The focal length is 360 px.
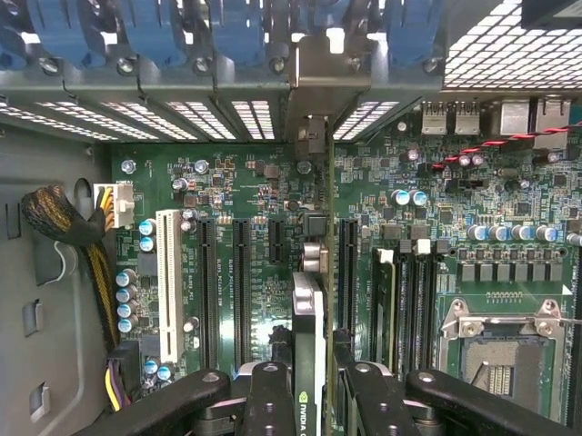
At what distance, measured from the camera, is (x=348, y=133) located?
172mm

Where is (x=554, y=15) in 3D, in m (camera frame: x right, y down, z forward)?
(0.055, -0.043, 0.073)

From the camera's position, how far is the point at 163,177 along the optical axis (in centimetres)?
20.6

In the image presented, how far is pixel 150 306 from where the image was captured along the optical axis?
211mm

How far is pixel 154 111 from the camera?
122 millimetres

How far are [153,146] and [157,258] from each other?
0.06 m

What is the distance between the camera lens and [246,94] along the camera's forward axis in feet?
0.34

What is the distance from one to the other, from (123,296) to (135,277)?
13 mm

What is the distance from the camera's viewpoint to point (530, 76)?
0.15 meters

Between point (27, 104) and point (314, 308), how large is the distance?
117mm

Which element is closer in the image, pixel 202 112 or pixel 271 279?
pixel 202 112

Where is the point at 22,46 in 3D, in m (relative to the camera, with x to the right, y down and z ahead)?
(-0.068, -0.045, 0.090)

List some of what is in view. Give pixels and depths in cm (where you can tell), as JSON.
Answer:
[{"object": "gpu", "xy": [308, 299]}, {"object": "green motherboard", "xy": [245, 186], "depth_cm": 20.7}, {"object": "processor socket", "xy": [496, 337], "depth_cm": 21.4}]

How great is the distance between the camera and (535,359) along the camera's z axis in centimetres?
21.6

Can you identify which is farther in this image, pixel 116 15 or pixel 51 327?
pixel 51 327

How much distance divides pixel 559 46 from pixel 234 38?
11.3cm

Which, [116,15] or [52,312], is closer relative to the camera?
[116,15]

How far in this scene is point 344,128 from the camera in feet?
0.52
